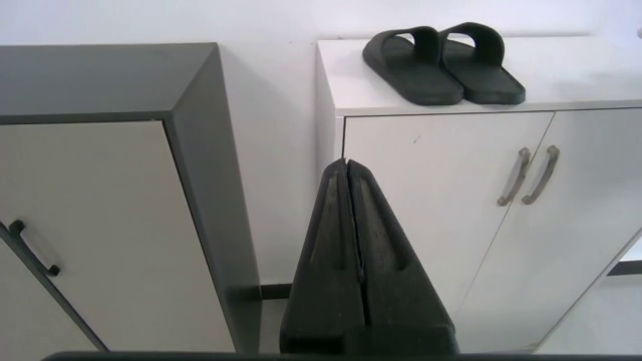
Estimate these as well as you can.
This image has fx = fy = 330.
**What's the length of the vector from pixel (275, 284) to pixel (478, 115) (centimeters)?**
79.4 cm.

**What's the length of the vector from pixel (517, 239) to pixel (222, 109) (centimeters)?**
54.5 cm.

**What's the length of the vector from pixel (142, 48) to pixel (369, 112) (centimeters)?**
39.6 cm.

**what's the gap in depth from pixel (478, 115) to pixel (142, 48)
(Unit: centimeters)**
13.4 cm.

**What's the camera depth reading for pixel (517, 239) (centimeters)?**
52.3 cm.

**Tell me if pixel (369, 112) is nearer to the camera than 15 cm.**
No.

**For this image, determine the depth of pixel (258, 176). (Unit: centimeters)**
77.0 cm.

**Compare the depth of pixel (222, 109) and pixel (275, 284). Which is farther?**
Pixel (275, 284).

